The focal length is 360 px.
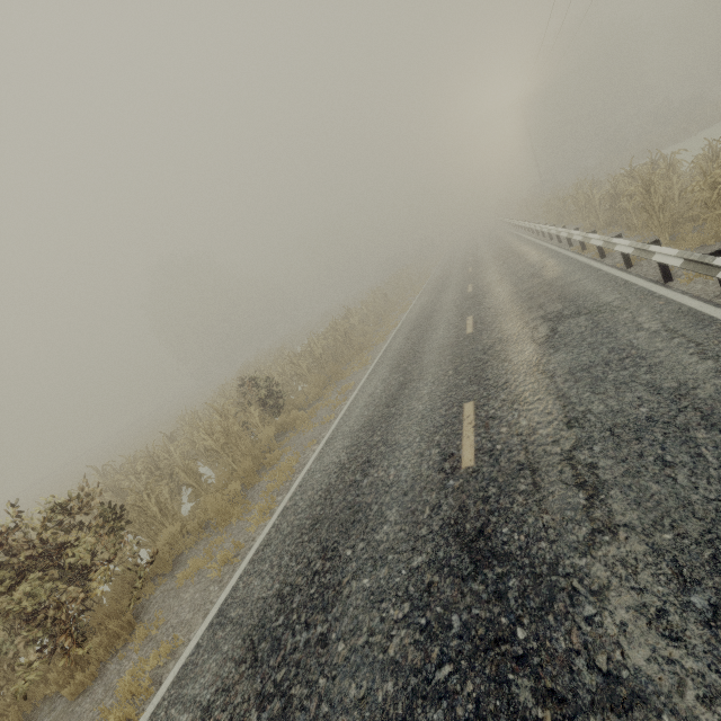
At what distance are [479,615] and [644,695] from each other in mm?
1074

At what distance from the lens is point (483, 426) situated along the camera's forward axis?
5.29 m

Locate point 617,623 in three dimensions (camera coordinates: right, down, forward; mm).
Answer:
(1692, 1729, 2369)

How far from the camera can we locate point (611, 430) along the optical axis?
3965 millimetres

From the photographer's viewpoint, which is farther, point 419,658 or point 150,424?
point 150,424

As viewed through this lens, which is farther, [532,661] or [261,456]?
[261,456]

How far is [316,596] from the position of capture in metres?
3.99

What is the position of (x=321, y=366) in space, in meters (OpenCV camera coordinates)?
(-1.70, 0.27, 15.80)

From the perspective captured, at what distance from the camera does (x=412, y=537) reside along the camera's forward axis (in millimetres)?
4000

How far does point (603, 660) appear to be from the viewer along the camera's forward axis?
2.24 metres

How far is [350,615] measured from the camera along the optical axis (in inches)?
138

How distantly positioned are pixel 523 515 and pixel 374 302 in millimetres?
21624

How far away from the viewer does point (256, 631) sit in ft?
13.2

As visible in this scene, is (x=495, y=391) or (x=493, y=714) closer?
(x=493, y=714)

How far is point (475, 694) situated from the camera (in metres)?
2.40

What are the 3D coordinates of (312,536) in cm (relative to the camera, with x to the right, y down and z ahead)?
(-67, 249, 508)

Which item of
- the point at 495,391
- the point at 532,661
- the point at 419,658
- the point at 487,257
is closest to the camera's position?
the point at 532,661

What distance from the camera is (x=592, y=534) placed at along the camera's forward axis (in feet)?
9.85

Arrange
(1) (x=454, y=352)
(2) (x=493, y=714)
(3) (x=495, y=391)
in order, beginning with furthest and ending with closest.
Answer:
(1) (x=454, y=352) → (3) (x=495, y=391) → (2) (x=493, y=714)

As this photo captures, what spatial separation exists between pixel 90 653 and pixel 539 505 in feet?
22.1

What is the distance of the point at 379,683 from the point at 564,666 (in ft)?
4.50

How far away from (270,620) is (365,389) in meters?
6.81
